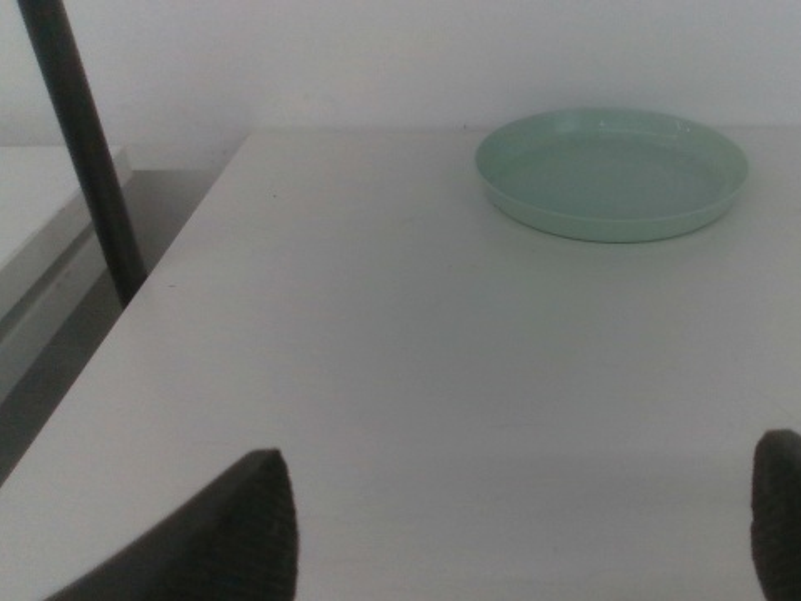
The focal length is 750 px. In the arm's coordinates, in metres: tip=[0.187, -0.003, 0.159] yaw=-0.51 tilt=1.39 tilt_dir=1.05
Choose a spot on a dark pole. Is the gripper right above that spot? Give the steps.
Dark pole: pixel (85, 151)
Spot straight below the gripper: below the image
Offset right in the image ≈ -0.219 m
Offset up in the image ≈ 0.296 m
Image right, in the arm's axes = (cos(yaw), sin(yaw)) = (cos(-0.51), sin(-0.51)) = (0.873, -0.488)
Image up, in the arm's axes = (-sin(yaw), cos(yaw)) = (0.488, 0.873)
Move = offset right * image right + offset up * image up = -0.219 * (0.873, -0.488) + 0.296 * (0.488, 0.873) = (-0.047, 0.365) m
New position = tip + move = (0.187, -0.003) + (-0.047, 0.365) = (0.140, 0.362) m
Length of the move = sqrt((-0.047)^2 + 0.365^2) = 0.368 m
Lined up (within 0.02 m)? 0.368 >= 0.02, so no
